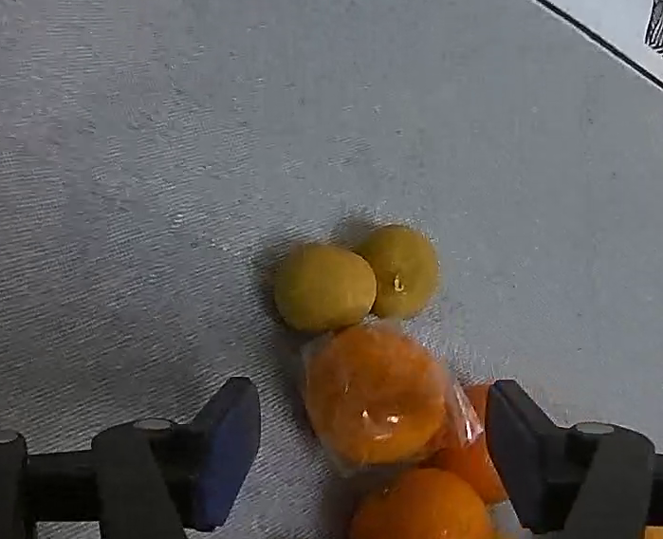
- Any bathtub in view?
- No.
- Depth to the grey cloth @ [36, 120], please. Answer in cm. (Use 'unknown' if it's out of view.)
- Approximately 18.7 cm.
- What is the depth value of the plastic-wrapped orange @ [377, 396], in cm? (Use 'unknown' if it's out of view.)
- Approximately 18.4 cm.
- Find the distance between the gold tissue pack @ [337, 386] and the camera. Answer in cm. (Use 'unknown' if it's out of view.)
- unknown
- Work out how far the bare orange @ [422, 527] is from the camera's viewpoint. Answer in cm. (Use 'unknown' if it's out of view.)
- Approximately 17.8 cm.
